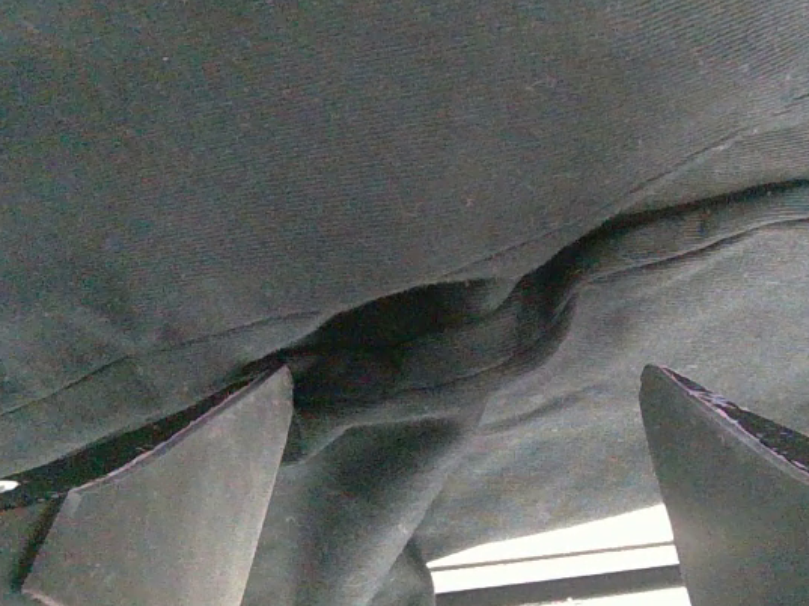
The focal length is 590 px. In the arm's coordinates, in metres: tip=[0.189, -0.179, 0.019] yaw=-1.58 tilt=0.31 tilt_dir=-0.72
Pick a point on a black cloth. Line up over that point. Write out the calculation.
Black cloth: at (472, 178)
Where the gripper would land: (462, 383)
Error right in the image ~ 0.001 m
Error up in the image ~ 0.056 m
Image right, in the arm's axes = (cos(yaw), sin(yaw)) = (cos(-1.58), sin(-1.58)) = (-0.009, -1.000)
Image up, in the arm's axes = (-sin(yaw), cos(yaw)) = (1.000, -0.009)
Move = error right * image right + error up * image up = 0.001 * (-0.009, -1.000) + 0.056 * (1.000, -0.009) = (0.056, -0.002) m
Target = tip + move = (0.189, -0.179) + (0.056, -0.002) = (0.245, -0.181) m
Distance to move = sqrt(0.056**2 + (-0.002)**2) = 0.056 m
Already lined up (within 0.02 m)? 0.056 >= 0.02, so no
